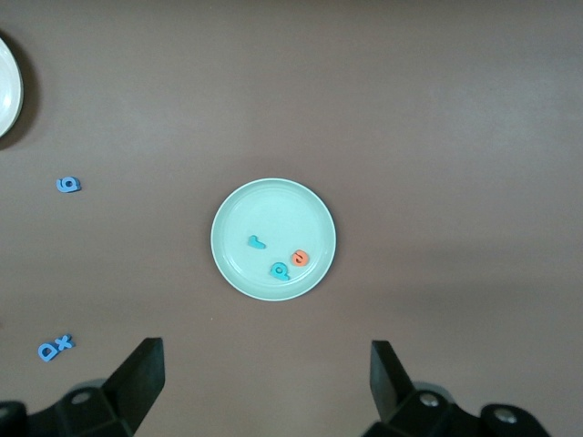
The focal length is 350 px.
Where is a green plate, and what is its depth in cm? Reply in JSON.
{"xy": [237, 264], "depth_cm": 58.4}
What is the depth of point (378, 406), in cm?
13.4
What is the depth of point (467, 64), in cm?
54.3
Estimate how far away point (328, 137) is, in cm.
56.3
